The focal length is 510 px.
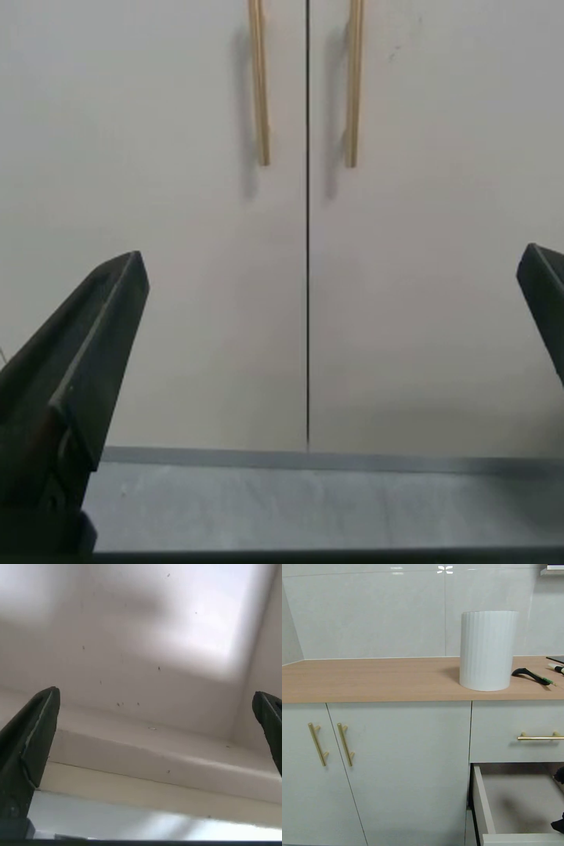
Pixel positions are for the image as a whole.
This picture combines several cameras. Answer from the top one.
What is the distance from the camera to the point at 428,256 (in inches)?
21.59

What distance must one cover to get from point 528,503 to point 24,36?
89.7 centimetres

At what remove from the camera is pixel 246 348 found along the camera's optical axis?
2.093 ft

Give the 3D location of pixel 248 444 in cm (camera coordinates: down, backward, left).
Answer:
(24.1, -74.4, 4.9)

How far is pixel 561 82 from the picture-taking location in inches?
17.40

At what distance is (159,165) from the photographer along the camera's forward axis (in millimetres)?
509

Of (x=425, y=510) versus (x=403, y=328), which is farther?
(x=425, y=510)

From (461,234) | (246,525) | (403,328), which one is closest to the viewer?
(461,234)

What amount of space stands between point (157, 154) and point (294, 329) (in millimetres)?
257

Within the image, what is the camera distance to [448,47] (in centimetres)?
43.3

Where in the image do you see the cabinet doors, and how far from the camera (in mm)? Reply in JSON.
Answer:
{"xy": [456, 235], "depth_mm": 533}

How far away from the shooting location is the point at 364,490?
79.8cm

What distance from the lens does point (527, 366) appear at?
0.63m

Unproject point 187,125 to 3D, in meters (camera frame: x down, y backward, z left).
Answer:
(-0.148, -0.486, 0.090)

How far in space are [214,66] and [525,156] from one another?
30.7cm

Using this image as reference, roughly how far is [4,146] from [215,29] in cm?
24.5

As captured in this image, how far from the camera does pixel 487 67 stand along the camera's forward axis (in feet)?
1.45
